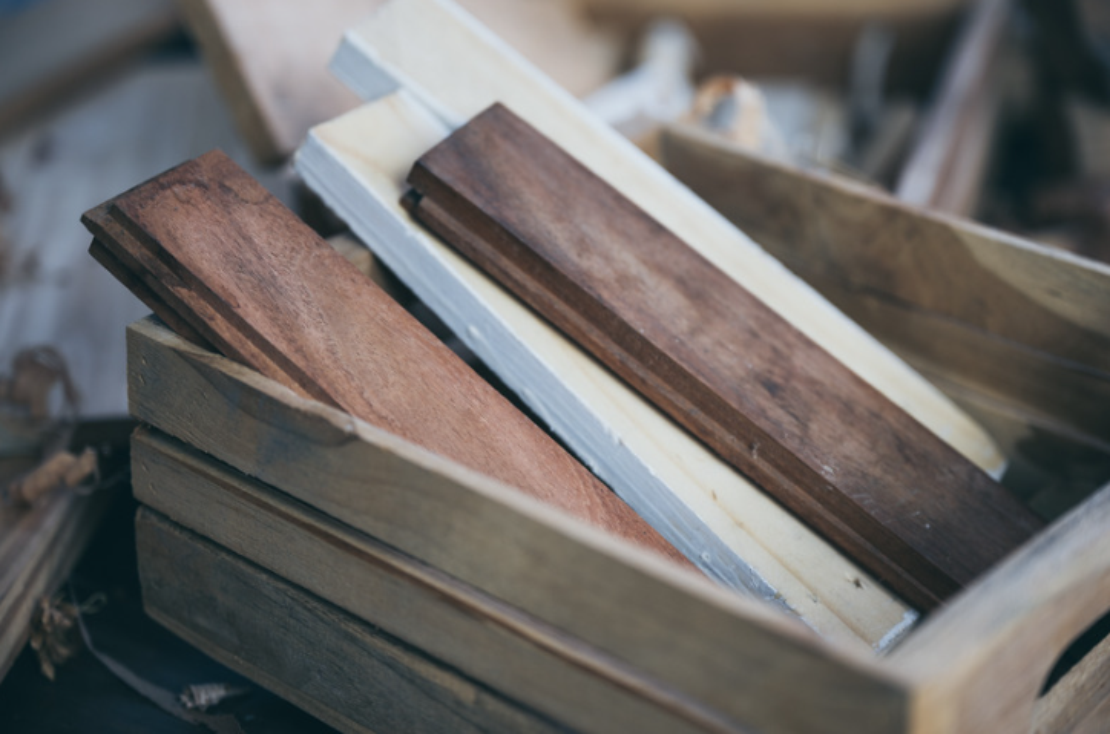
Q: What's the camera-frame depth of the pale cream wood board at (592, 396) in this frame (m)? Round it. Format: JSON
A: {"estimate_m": 0.50}
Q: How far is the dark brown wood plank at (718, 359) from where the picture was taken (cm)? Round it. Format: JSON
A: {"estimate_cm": 52}
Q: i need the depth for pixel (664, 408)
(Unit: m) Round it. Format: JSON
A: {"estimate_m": 0.51}
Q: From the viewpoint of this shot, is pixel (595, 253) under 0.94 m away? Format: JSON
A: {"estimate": true}
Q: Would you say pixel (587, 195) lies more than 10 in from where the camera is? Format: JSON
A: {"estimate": true}
